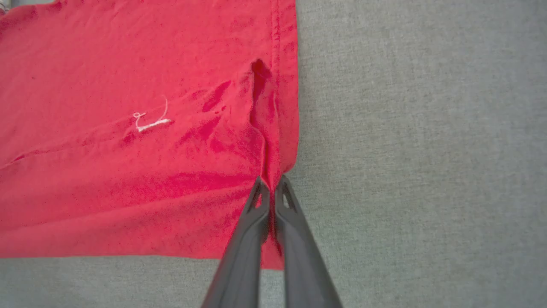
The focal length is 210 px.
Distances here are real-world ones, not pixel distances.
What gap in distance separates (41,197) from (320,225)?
0.21 metres

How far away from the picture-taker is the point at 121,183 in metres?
0.14

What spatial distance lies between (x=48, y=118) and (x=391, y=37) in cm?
26.4

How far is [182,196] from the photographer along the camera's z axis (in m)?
0.14

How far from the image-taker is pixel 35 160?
0.505 ft

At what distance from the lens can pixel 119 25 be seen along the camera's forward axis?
0.16 m

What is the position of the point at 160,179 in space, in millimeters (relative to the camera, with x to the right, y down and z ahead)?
(-75, 17, 140)

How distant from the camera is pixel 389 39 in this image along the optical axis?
14.1cm

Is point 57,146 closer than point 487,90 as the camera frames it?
No

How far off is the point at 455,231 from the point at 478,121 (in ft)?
0.23

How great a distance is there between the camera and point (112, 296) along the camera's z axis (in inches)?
6.13

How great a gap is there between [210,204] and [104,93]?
0.388 feet

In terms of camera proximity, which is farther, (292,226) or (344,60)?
(344,60)

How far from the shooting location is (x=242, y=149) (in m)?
0.13

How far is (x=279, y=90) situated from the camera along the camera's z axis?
0.14 m

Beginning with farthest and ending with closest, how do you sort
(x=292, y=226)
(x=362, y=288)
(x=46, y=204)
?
(x=46, y=204), (x=362, y=288), (x=292, y=226)

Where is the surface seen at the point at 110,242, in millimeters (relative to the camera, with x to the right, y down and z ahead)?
(-117, 65, 148)

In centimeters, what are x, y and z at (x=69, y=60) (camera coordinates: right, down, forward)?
(-16.2, -7.4, 16.1)

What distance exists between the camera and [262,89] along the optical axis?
0.442 feet

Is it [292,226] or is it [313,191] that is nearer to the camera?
[292,226]

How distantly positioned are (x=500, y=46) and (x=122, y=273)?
1.036 ft

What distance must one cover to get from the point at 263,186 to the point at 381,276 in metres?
0.10

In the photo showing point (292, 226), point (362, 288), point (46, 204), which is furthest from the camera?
point (46, 204)
